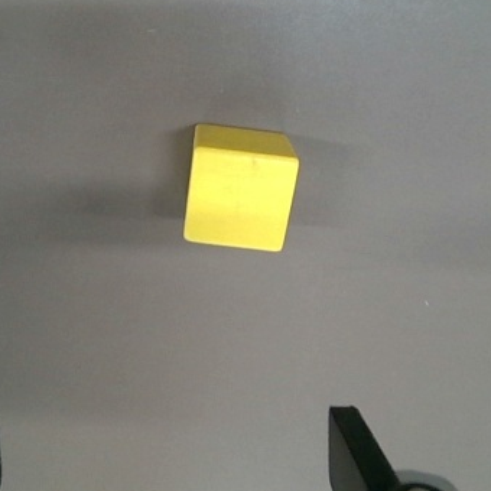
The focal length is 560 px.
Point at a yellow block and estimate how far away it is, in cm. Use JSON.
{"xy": [244, 169], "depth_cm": 25.9}
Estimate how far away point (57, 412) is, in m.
0.376
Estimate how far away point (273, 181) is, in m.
0.260
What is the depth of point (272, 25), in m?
0.280
